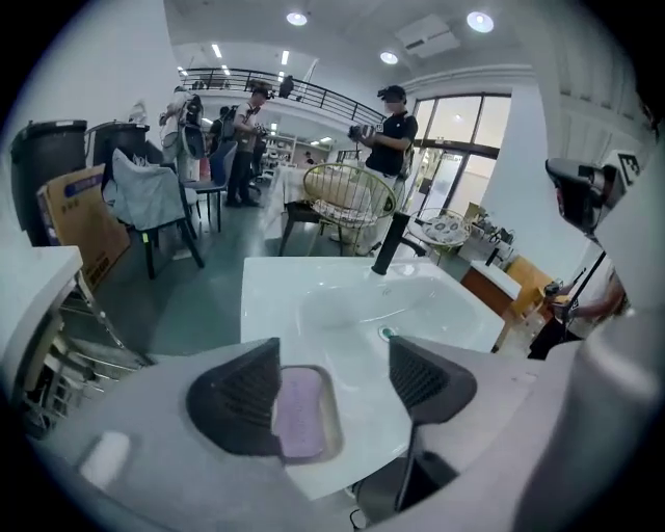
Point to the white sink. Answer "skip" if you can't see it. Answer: (342, 302)
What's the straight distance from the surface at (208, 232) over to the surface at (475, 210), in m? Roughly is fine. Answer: 4.20 m.
